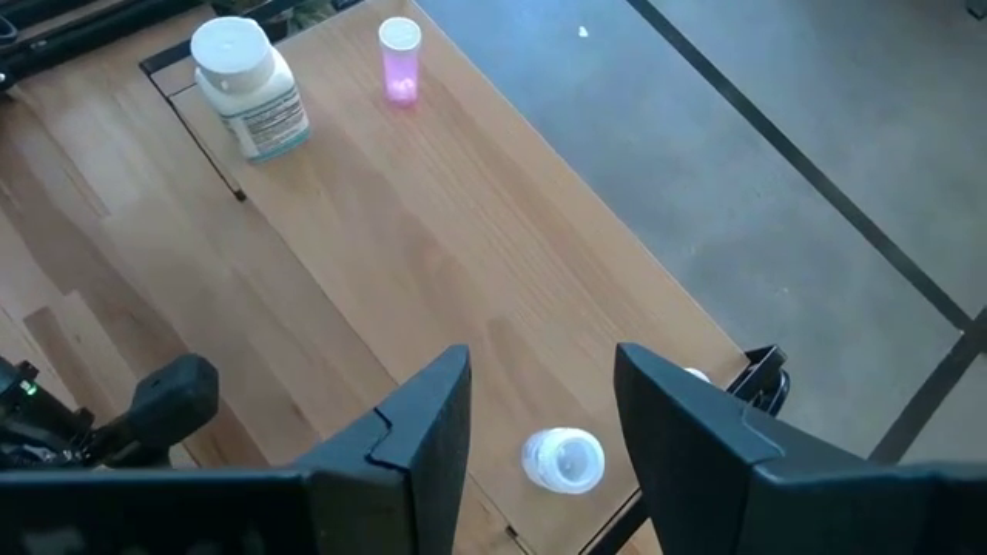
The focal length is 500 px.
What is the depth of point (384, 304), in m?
0.323
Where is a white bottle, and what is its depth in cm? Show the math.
Location: (562, 460)
Edge pixels: (562, 427), (562, 494)
Apparent span = 494 - 427 = 67 px
Physical span ≈ 3.4 cm
Depth = focal length × physical span / apparent span = 500 × 3.4 / 67 = 25.4 cm
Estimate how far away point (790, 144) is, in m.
1.738
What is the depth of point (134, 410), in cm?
28.7
